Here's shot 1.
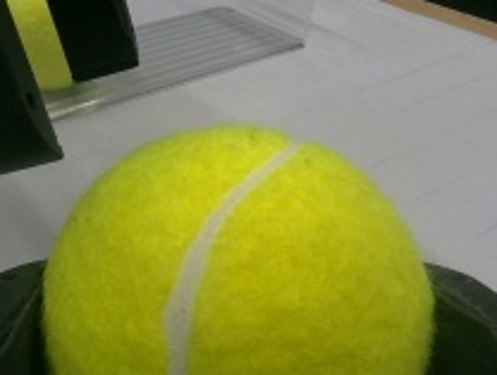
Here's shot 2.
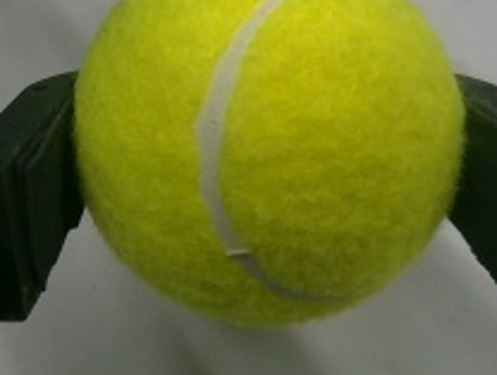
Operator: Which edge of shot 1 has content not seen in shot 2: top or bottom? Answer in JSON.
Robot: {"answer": "top"}
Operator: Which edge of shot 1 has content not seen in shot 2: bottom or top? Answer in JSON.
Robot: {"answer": "top"}
